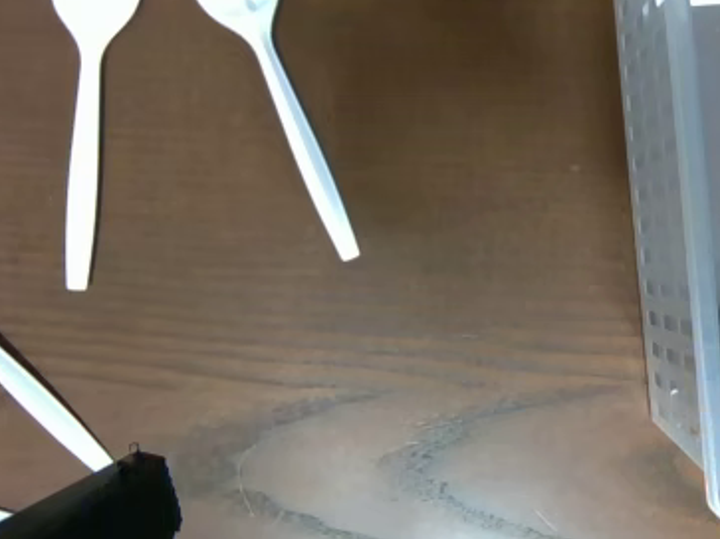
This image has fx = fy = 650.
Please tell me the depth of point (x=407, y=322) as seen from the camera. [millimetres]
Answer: About 289 millimetres
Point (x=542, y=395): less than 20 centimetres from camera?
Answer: No
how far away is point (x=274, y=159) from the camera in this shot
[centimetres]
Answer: About 29.3 centimetres
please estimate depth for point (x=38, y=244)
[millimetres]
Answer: About 303 millimetres
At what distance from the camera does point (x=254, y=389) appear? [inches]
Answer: About 11.6 inches
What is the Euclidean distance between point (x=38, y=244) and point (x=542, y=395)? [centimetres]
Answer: About 23.0 centimetres
